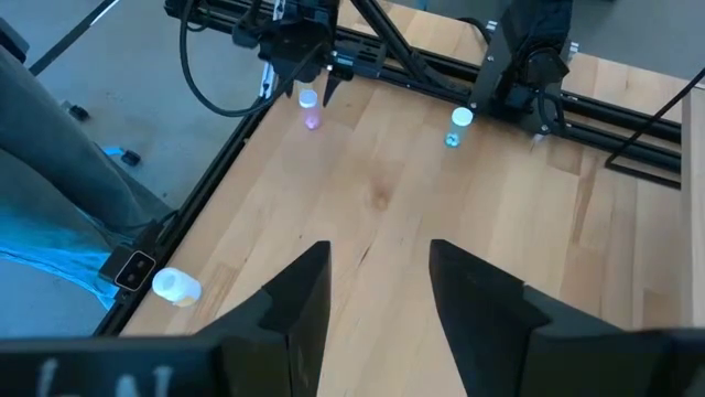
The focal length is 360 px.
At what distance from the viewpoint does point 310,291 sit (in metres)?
0.071

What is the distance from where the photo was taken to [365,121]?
561 mm

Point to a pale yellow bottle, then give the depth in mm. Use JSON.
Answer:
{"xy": [177, 288], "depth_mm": 401}

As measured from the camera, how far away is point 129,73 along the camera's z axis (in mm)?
1801

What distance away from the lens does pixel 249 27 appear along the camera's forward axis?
0.419 metres

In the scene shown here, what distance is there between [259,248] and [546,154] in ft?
1.431

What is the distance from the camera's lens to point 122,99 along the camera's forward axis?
1.717 meters

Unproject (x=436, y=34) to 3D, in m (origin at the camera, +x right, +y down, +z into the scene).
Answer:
(0.154, -0.290, 0.641)

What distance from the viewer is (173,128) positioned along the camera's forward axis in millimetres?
1621

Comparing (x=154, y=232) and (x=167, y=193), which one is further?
(x=167, y=193)

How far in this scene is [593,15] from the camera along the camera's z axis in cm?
185.1

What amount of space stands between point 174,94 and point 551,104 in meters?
1.707

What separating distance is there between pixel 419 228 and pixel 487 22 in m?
0.433

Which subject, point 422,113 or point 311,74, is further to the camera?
point 422,113

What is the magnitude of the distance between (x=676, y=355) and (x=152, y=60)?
2.222 m

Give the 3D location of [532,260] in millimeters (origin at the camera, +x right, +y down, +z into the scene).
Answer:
(232, 85, 454)

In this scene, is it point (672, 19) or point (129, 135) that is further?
point (672, 19)

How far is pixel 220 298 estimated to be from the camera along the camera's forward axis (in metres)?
0.445
